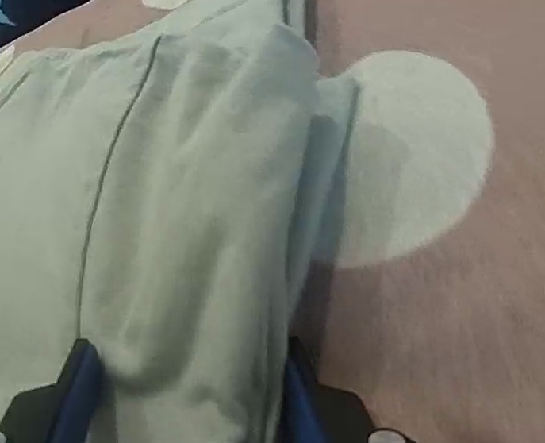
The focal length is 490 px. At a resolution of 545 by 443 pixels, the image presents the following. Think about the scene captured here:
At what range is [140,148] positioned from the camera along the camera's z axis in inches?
5.83

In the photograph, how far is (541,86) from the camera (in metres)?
0.119

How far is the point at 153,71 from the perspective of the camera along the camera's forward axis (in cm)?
16.4

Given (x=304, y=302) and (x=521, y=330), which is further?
(x=304, y=302)

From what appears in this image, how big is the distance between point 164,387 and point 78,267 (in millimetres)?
52

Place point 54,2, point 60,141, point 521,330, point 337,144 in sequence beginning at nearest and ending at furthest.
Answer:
point 521,330
point 337,144
point 60,141
point 54,2

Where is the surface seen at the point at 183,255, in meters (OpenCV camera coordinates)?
(-0.021, 0.008, 0.114)

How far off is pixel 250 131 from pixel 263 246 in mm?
33

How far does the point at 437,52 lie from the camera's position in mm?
140

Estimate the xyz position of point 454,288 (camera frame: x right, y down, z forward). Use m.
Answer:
(0.040, 0.014, 0.101)

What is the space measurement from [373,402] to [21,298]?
0.118 meters

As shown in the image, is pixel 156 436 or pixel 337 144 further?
pixel 337 144

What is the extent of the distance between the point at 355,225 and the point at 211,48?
8.2 centimetres

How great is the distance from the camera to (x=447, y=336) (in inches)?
3.77

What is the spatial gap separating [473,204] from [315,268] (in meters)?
0.041

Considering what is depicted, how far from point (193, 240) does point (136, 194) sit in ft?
0.114

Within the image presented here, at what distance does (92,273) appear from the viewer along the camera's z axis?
0.426ft

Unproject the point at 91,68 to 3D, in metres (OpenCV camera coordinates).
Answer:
(-0.079, -0.069, 0.200)

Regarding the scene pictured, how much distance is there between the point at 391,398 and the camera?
93 millimetres

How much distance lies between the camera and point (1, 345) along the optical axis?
0.141 m

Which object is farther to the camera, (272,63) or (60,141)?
(60,141)

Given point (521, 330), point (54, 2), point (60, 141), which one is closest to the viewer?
point (521, 330)

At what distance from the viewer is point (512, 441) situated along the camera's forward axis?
0.259 ft
